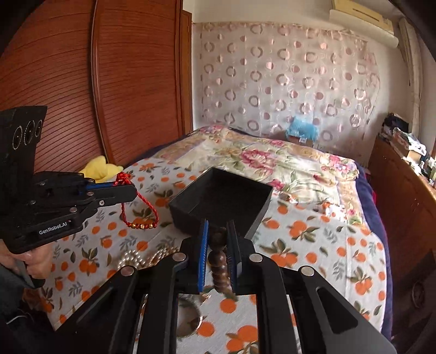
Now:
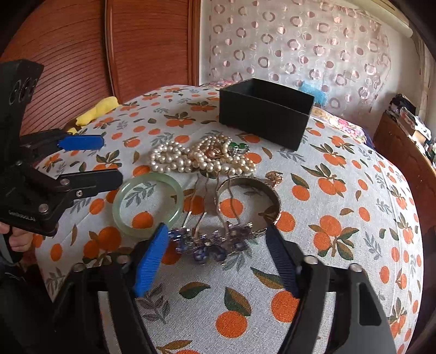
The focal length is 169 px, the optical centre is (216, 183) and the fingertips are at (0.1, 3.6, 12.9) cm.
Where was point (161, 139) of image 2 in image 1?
[127, 244]
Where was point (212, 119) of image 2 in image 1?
[171, 221]
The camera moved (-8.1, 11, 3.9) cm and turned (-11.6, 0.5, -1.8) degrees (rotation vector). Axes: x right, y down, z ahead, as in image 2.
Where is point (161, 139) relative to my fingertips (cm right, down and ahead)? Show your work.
In image 1: (127, 244)
Lens distortion: too large to triangulate
Estimated depth ≈ 22.3 cm
Right of the camera ≈ -7.8 cm
Down from the camera ≈ -6.2 cm
Offset = (right, down, depth) - fingertips = (-7.8, -6.2, 22.3) - (0.1, 3.6, 12.9) = (-7.9, -9.8, 9.4) cm
Between the fingers? no
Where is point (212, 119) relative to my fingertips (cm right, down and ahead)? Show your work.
In image 1: (171, 221)
Lens distortion: too large to triangulate
Estimated depth ≈ 26.4 cm
Right of the camera ≈ -0.7 cm
Down from the camera ≈ -10.6 cm
Offset = (right, down, depth) - fingertips = (-0.7, -10.6, 26.4) - (0.1, 3.6, 12.9) = (-0.8, -14.2, 13.5) cm
Between the fingers? no
